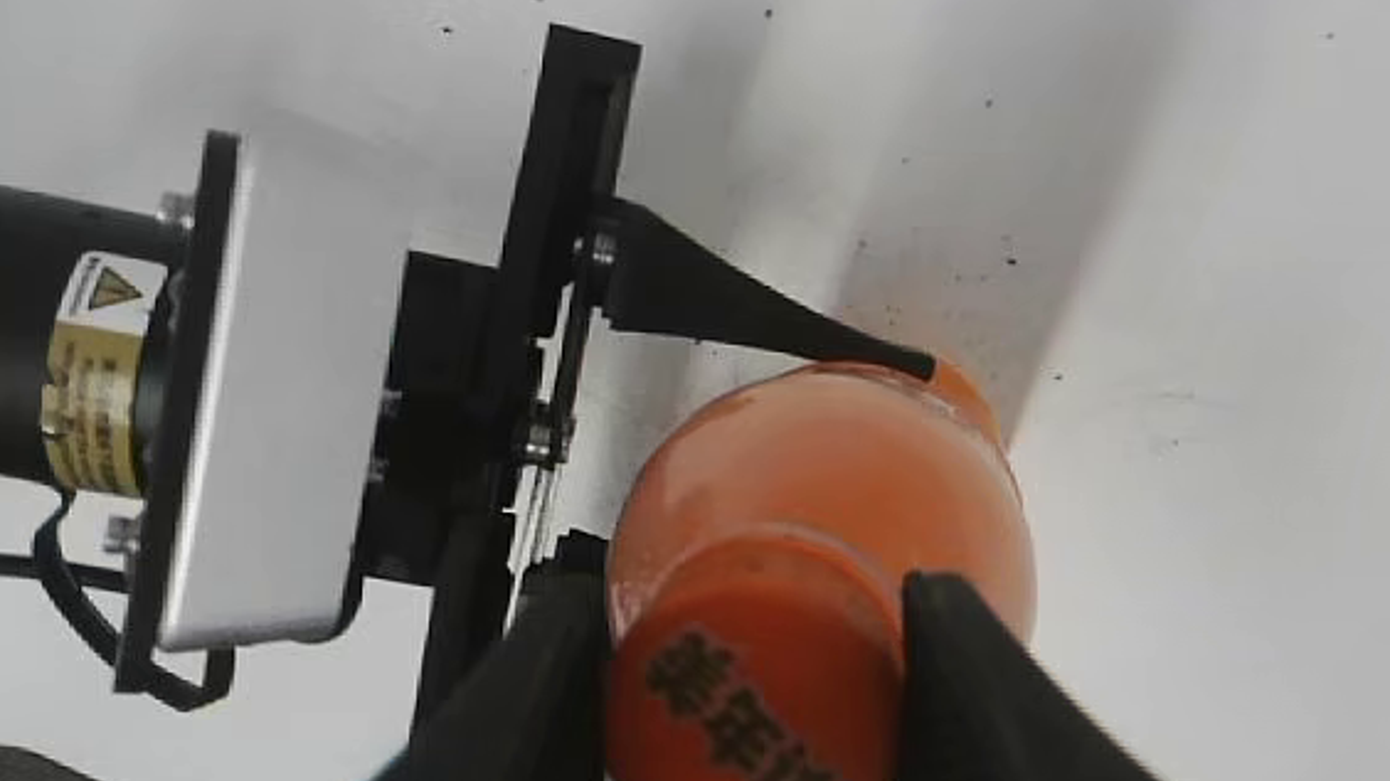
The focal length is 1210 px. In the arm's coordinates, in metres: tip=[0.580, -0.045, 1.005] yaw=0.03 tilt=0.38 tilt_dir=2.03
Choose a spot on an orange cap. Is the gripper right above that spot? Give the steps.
Orange cap: at (752, 723)
Where the gripper would land: (758, 671)
Offset right in the picture ~ 0.001 m
Offset up in the picture ~ -0.002 m
Picture right, in the arm's axes = (cos(yaw), sin(yaw)) = (cos(0.03), sin(0.03)) = (1.000, 0.030)
Picture up, in the arm's axes = (-sin(yaw), cos(yaw)) = (-0.030, 1.000)
Move = offset right * picture right + offset up * picture up = 0.001 * (1.000, 0.030) + (-0.002) * (-0.030, 1.000) = (0.001, -0.002) m
Goal = tip + move = (0.580, -0.045) + (0.001, -0.002) = (0.581, -0.047) m
Length of the move = sqrt(0.001**2 + (-0.002)**2) = 0.002 m
Lined up (within 0.02 m)? 0.002 < 0.02, so yes
